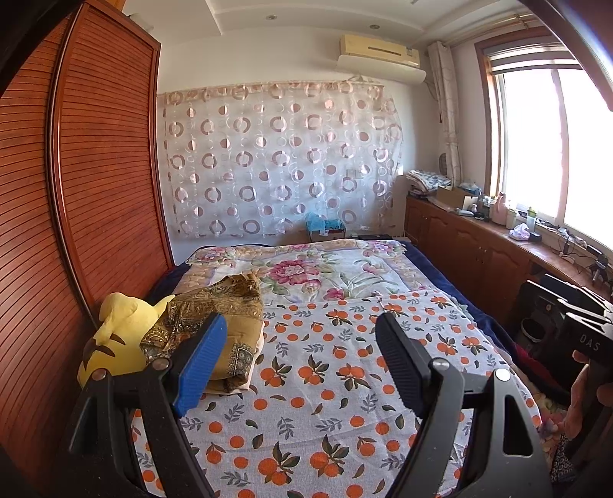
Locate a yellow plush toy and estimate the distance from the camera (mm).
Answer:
(114,340), 474 mm

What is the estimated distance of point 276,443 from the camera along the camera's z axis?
24.2cm

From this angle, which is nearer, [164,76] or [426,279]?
[426,279]

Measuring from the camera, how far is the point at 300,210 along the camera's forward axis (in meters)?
2.166

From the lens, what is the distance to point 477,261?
4.271 ft

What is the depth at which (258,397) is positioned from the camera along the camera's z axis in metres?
0.313

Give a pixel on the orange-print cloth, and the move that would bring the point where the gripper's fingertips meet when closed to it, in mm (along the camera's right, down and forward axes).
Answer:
(329,387), offset (47, 170, 199)

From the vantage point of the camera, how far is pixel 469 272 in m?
1.373

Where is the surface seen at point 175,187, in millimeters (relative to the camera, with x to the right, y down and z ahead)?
(-1156, -647, 1917)

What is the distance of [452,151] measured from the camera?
1.673m

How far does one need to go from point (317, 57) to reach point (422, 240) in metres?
1.990

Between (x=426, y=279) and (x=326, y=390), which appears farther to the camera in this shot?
(x=426, y=279)

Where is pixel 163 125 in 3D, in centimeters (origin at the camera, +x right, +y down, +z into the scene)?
(-125.0, -121.1, 165.7)

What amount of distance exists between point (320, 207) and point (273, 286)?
4.103 feet

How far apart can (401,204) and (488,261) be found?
117.8cm

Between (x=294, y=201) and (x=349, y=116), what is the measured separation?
0.960 m

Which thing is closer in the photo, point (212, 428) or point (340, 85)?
point (212, 428)

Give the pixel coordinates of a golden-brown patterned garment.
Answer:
[229, 316]

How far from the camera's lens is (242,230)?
2165mm

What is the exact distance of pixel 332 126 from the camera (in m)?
1.868
